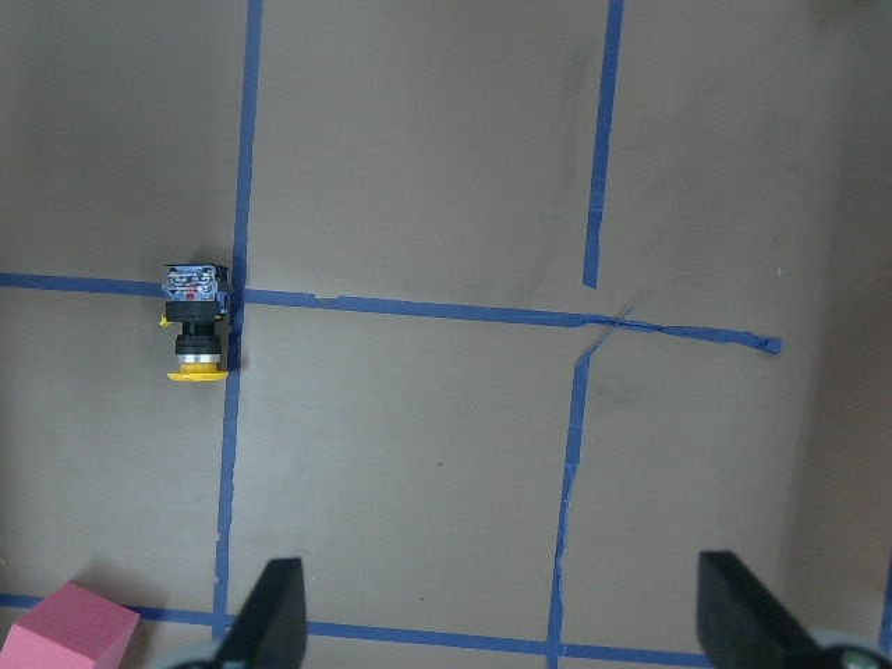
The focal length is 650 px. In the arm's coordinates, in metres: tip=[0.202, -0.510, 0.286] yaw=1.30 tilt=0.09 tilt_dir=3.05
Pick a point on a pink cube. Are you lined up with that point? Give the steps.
Pink cube: pixel (75, 630)
Where the gripper would land: (477, 411)
Gap right in the image ≈ -0.270 m
Gap up in the image ≈ -0.136 m
Image right, in the arm's axes = (cos(yaw), sin(yaw)) = (cos(1.30), sin(1.30)) = (0.267, 0.964)
Image up, in the arm's axes = (-sin(yaw), cos(yaw)) = (-0.964, 0.267)
Move = gap right × image right + gap up × image up = -0.270 × (0.267, 0.964) + (-0.136) × (-0.964, 0.267) = (0.059, -0.297) m
Target = tip + move = (0.202, -0.510) + (0.059, -0.297) = (0.261, -0.807) m
Length of the move = √(0.059² + (-0.297)²) = 0.303 m
Lined up (within 0.02 m)? 0.303 ≥ 0.02, so no
